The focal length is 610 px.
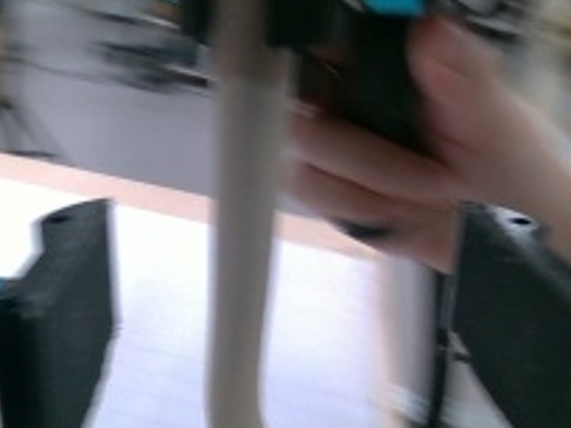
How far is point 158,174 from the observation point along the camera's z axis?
2.292 m

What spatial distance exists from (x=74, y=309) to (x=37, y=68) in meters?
3.713

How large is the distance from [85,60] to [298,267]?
3.574 metres

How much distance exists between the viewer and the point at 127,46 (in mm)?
3875

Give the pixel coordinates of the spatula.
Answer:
(247, 244)

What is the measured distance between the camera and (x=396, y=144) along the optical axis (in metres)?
0.210

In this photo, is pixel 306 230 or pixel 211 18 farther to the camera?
pixel 306 230

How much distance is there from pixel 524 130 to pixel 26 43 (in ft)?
13.848

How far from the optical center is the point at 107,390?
0.345m

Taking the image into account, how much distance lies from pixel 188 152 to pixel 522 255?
255.8 cm

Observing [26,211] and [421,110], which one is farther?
[26,211]

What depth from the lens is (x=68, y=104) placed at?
2.863 m

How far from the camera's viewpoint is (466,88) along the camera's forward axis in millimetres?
191

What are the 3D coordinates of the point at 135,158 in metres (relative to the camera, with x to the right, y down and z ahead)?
(-0.609, -0.226, 2.408)

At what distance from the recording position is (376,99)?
203 mm

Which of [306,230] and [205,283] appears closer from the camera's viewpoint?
[205,283]

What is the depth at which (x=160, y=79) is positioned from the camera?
11.831ft

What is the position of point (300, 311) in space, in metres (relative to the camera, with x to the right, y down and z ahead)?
(0.010, 0.074, 0.462)
